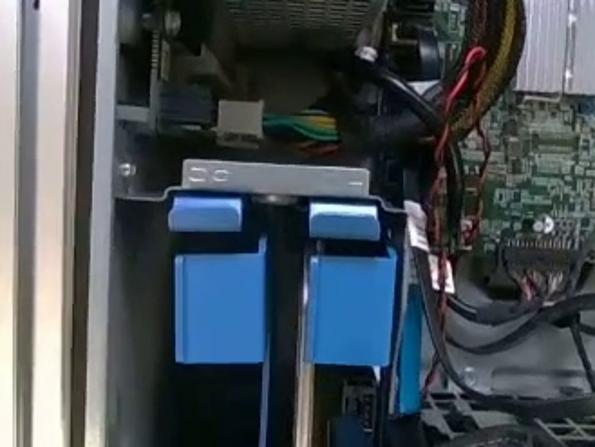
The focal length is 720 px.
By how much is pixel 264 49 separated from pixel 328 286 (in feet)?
0.50

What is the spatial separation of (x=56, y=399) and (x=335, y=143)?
182 mm

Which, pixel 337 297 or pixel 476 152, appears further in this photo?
pixel 476 152

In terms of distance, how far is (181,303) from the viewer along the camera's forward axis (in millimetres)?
170

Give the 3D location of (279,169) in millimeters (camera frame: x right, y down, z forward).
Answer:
(-4, -13, 169)

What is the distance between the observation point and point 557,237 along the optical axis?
1.004 ft

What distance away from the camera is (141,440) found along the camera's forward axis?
0.21 meters

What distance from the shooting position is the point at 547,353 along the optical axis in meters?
0.32

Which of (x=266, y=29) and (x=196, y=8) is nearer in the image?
(x=196, y=8)

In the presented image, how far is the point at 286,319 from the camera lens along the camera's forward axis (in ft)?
0.62

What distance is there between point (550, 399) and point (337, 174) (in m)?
0.18

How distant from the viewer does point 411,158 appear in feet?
0.83

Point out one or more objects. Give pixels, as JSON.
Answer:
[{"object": "black cables", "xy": [594, 402]}]

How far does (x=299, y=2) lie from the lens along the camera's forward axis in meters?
0.22

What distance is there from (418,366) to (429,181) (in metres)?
0.07

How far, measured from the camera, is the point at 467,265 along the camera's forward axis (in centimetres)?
31.4

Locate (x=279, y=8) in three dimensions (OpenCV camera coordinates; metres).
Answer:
(-0.006, -0.067, 0.224)

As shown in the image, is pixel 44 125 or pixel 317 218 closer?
pixel 317 218
